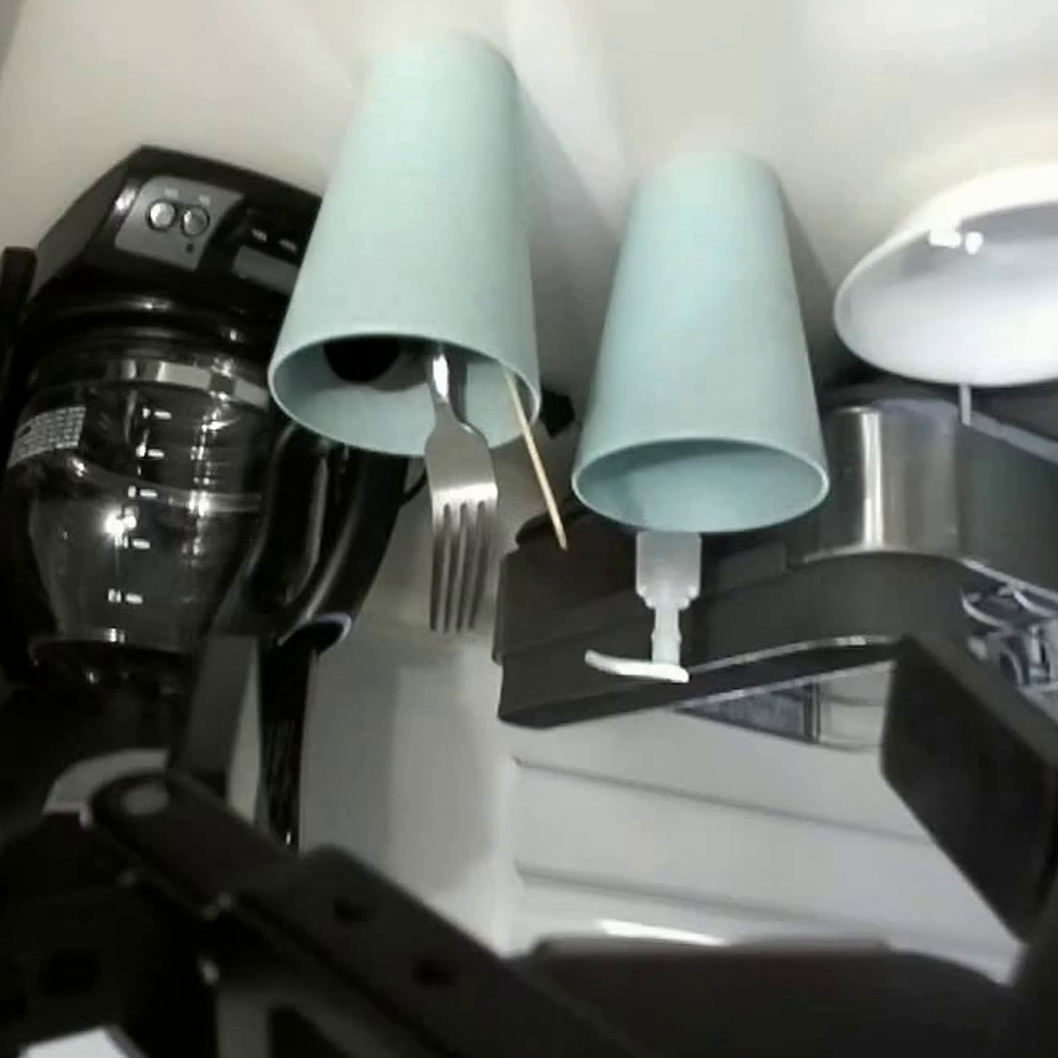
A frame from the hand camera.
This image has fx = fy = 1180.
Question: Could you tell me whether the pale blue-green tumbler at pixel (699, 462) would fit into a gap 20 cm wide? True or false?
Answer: true

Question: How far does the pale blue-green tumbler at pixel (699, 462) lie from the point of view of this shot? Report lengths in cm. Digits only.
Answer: 43.6

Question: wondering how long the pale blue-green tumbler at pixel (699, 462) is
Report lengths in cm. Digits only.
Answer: 13.6

